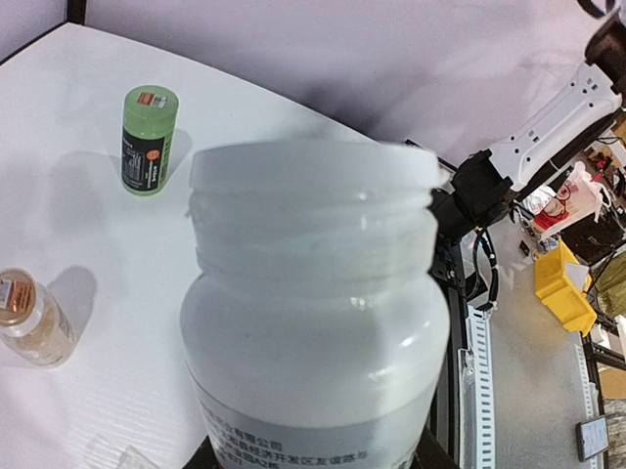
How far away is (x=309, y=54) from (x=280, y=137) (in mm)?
183

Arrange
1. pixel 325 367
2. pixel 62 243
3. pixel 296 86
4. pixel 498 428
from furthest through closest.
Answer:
1. pixel 296 86
2. pixel 498 428
3. pixel 62 243
4. pixel 325 367

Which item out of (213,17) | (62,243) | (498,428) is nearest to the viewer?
(62,243)

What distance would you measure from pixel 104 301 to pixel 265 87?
47.5 cm

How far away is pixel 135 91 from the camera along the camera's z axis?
9.80 inches

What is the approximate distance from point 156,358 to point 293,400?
25.0 cm

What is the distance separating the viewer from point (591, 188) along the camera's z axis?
20.79 inches

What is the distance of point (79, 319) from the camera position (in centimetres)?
23.2

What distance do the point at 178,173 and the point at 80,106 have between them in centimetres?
17.5

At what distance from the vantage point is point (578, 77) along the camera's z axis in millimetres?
271

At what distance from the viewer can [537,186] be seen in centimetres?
60.2

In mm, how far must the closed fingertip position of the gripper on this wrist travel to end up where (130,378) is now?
205

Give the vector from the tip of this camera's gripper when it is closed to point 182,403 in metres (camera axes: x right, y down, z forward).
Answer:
(-0.101, 0.081, 0.143)

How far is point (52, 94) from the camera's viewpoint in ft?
1.092

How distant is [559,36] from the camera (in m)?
0.387

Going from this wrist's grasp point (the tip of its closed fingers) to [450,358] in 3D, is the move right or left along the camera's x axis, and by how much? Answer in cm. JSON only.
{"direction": "right", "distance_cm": 17.6}

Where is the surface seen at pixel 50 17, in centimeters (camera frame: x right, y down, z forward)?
(-46.8, -40.2, 39.9)

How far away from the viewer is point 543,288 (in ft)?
1.688

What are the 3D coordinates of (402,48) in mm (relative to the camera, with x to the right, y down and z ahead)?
(160, -309, 479)

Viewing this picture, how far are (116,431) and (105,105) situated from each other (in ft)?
1.236

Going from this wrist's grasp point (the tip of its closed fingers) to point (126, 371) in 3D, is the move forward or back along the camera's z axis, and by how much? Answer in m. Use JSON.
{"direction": "forward", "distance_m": 0.136}

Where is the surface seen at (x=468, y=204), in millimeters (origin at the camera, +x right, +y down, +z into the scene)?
(213, -41, 404)

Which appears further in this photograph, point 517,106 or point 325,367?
point 517,106

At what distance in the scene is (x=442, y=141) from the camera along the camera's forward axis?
60.7 cm

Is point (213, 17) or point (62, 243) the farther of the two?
point (213, 17)

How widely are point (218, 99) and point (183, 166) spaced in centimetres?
15.2

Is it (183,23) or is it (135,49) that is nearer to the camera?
(135,49)
